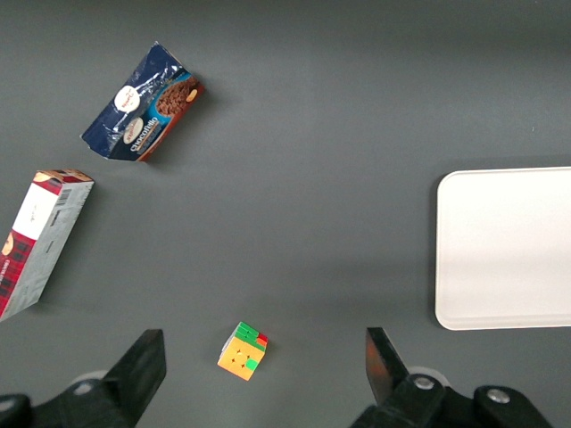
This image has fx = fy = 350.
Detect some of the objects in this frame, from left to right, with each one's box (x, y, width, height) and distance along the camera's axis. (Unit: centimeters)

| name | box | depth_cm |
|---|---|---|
| red white cracker box | [0, 169, 94, 152] | 48.4 |
| blue cookie package | [81, 42, 124, 119] | 44.2 |
| colorful puzzle cube | [218, 322, 50, 59] | 53.3 |
| white tray | [435, 168, 136, 162] | 56.5 |

